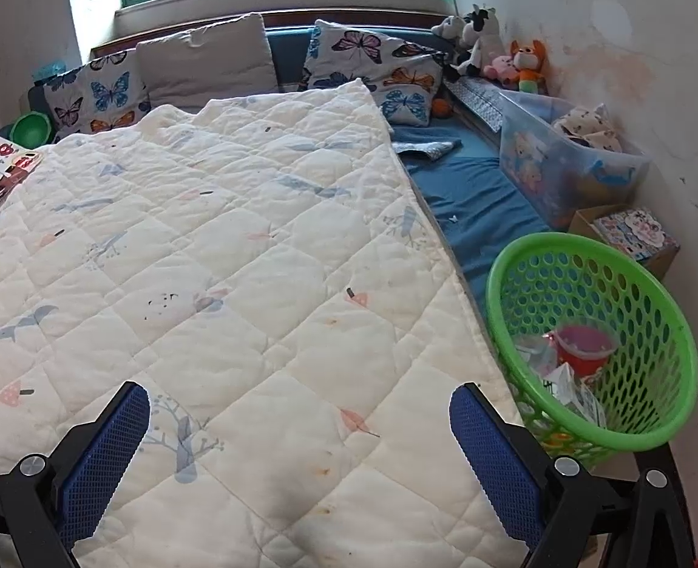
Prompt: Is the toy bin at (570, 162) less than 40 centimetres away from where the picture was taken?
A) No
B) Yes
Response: A

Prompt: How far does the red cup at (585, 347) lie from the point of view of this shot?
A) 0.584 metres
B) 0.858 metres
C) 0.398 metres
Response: C

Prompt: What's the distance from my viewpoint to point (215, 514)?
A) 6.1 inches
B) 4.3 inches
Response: A

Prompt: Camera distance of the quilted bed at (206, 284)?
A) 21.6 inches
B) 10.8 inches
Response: B

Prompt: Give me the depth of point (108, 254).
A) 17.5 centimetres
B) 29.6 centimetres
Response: B

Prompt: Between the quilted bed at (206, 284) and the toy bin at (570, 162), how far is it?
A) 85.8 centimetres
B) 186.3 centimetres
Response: A

